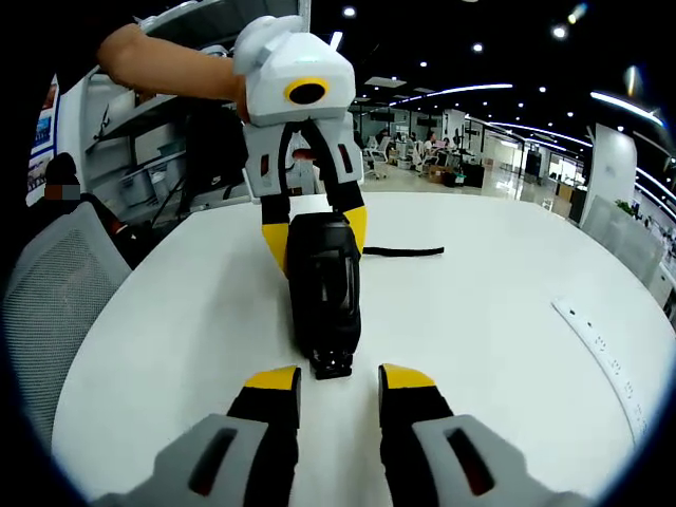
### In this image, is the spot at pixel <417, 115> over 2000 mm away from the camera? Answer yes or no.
Yes

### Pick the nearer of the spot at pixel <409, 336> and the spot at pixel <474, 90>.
The spot at pixel <409, 336>

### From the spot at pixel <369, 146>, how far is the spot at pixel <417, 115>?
Around 1993 mm

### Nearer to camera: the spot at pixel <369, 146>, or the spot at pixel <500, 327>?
The spot at pixel <500, 327>

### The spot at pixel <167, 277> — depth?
Around 233 mm

